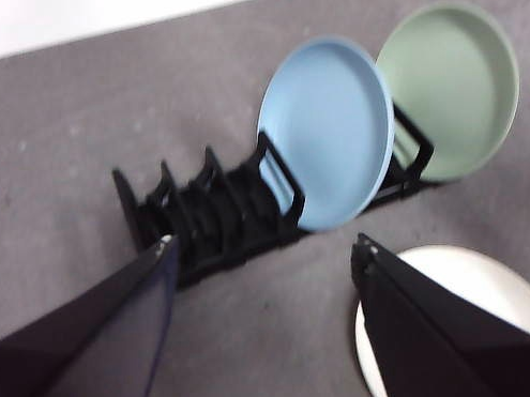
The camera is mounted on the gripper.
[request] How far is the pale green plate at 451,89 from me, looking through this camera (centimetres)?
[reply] 57.1 centimetres.
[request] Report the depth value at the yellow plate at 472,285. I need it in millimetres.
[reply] 515 millimetres.
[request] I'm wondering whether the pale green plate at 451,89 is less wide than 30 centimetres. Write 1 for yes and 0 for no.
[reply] 1
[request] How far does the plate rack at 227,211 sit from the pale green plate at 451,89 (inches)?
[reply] 11.7 inches.
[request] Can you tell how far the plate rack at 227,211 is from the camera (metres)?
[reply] 0.552 metres.
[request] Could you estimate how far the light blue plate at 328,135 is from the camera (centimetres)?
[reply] 54.1 centimetres.
